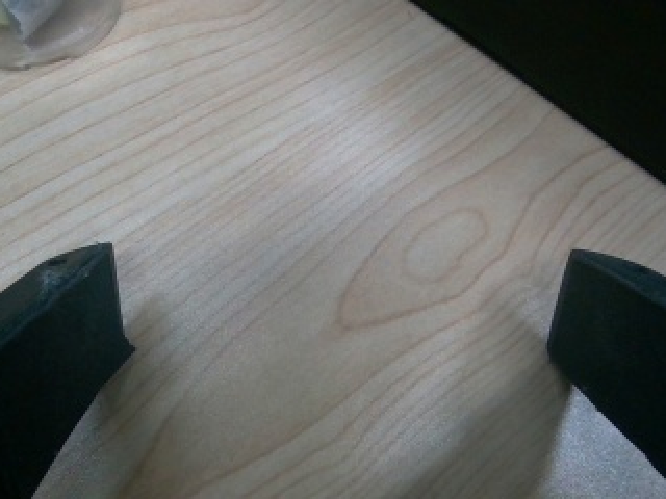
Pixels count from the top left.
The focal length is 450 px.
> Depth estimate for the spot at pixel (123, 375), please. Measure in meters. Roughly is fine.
0.09 meters
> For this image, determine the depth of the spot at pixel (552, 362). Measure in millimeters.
99 millimeters
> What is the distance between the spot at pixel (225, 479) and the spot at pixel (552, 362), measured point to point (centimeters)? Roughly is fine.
7 centimeters
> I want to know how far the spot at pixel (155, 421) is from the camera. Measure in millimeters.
87 millimeters
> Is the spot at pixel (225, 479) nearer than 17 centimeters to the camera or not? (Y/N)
Y
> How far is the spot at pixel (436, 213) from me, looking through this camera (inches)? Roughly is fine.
4 inches
